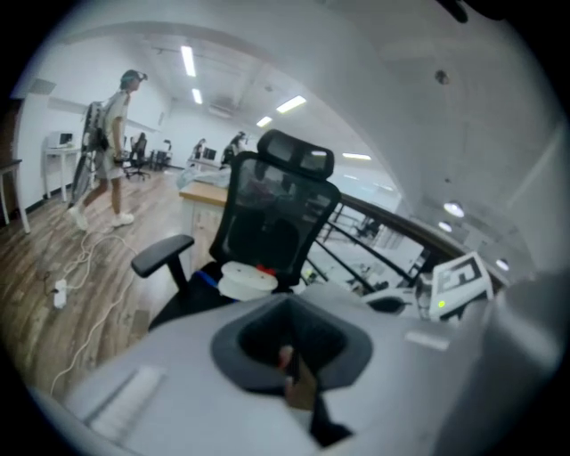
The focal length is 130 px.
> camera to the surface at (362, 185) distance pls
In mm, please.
4899 mm
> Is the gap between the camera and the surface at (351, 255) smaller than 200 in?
yep
